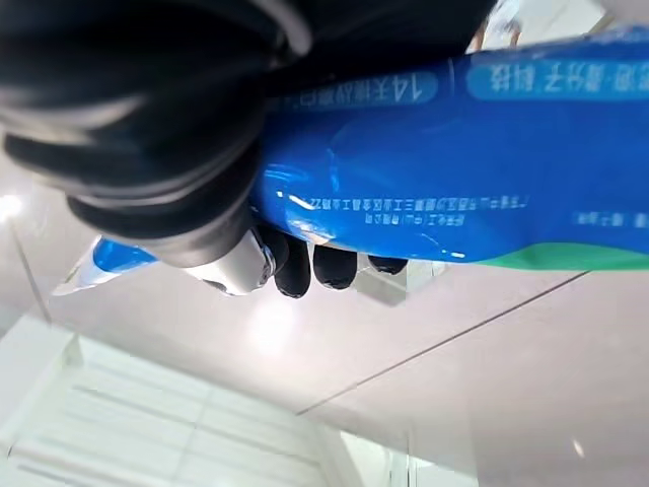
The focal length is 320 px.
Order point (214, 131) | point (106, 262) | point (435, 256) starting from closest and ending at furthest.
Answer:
point (214, 131) → point (435, 256) → point (106, 262)

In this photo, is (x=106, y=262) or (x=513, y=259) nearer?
(x=513, y=259)

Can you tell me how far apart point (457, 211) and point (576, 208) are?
23 mm

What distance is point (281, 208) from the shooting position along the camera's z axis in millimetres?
86

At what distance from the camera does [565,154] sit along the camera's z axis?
0.06 meters

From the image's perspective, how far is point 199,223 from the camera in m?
0.07

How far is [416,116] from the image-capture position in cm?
6.9

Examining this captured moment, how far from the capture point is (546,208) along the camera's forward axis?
69 mm

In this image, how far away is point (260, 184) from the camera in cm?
8.3

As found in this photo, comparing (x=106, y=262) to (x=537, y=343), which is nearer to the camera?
(x=106, y=262)

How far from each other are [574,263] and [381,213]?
0.05 meters

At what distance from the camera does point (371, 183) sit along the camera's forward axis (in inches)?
2.87

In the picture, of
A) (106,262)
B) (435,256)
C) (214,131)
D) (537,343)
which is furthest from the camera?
(537,343)

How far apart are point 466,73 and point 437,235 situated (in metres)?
0.03

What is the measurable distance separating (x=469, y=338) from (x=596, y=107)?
2.427 ft

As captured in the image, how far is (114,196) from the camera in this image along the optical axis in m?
0.06

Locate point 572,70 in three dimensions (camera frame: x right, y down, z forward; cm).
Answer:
(5.1, -3.7, 6.2)

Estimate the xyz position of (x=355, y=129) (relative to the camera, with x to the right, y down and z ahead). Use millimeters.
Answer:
(10, -30, 73)

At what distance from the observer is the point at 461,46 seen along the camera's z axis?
0.07 meters

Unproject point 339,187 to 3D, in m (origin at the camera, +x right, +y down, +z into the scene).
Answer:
(0.007, -0.017, 0.075)

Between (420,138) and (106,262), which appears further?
(106,262)
